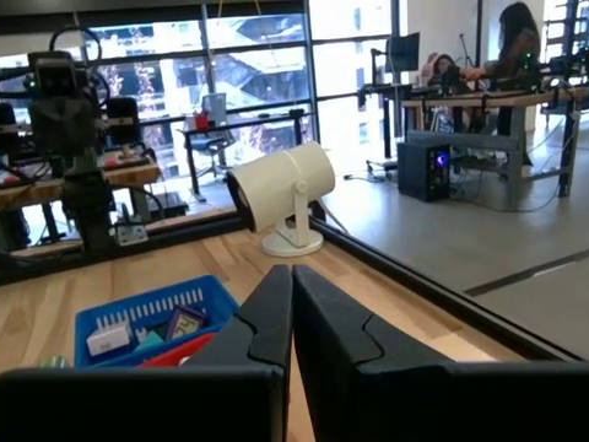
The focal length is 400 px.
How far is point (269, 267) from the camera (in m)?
0.608
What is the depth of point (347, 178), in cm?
432.7
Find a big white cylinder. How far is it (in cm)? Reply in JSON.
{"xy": [268, 177], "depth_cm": 60.5}
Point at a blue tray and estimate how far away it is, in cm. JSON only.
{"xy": [200, 294], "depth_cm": 46.0}
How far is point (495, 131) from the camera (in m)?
3.185
